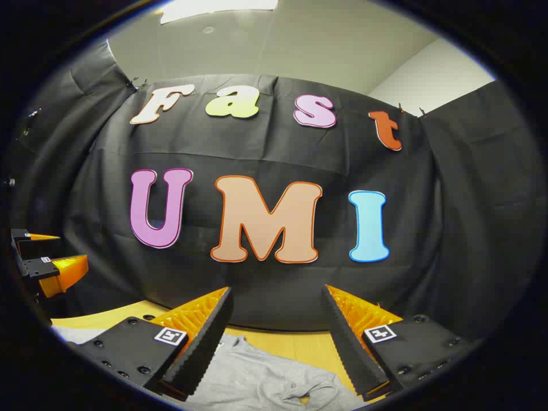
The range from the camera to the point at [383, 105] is 34 inches.
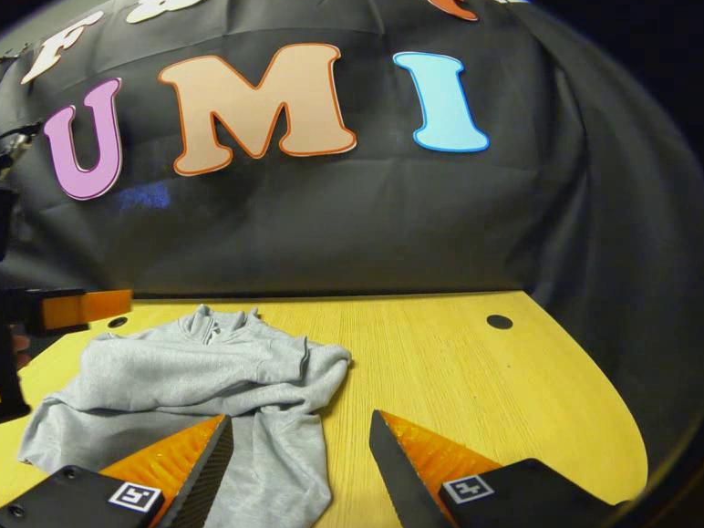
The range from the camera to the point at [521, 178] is 23 inches.
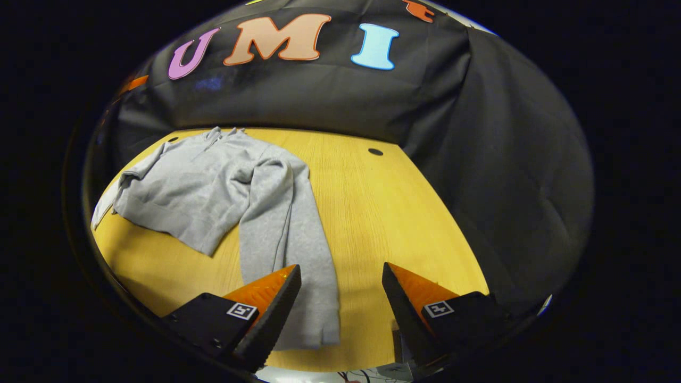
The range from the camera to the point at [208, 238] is 8 inches.
